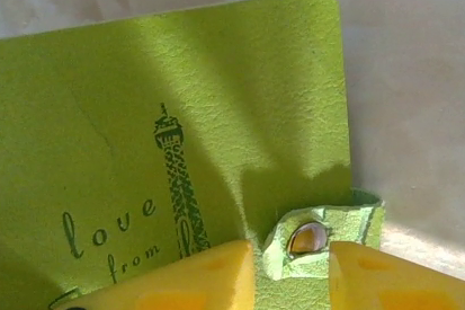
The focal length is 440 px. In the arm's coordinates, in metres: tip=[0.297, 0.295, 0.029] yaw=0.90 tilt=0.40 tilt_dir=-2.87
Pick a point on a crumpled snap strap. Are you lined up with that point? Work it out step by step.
Crumpled snap strap: at (318, 237)
Where the gripper would land: (297, 254)
Offset right in the image ≈ 0.004 m
Offset up in the image ≈ 0.003 m
Image right, in the arm's axes = (cos(yaw), sin(yaw)) = (cos(0.90), sin(0.90)) = (0.622, 0.783)
Image up, in the arm's axes = (-sin(yaw), cos(yaw)) = (-0.783, 0.622)
Move = offset right * image right + offset up * image up = 0.004 * (0.622, 0.783) + 0.003 * (-0.783, 0.622) = (0.000, 0.005) m
New position = tip + move = (0.297, 0.295) + (0.000, 0.005) = (0.297, 0.300) m
Distance to move = sqrt(0.000^2 + 0.005^2) = 0.005 m
Lined up (within 0.02 m)? 0.005 < 0.02, so yes
